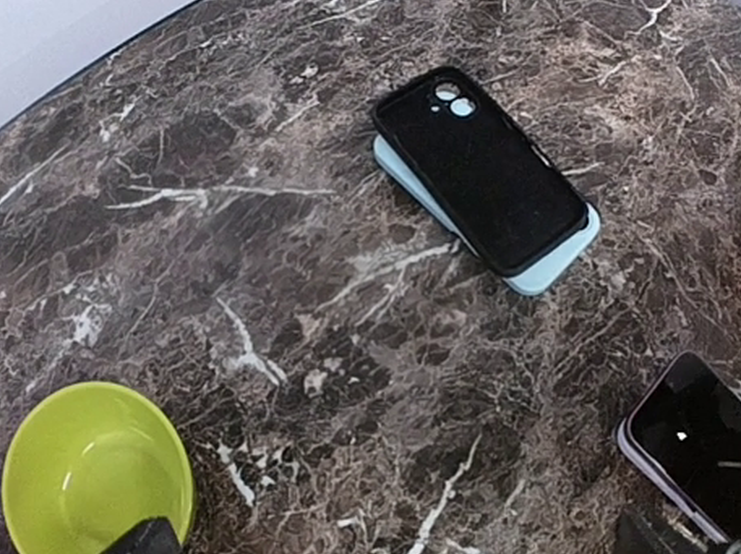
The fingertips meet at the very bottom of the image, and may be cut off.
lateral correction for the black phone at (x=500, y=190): 69 mm right.
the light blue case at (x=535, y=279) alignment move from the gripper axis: 88 mm right; 58 mm down.
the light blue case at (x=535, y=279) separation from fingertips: 255 mm.
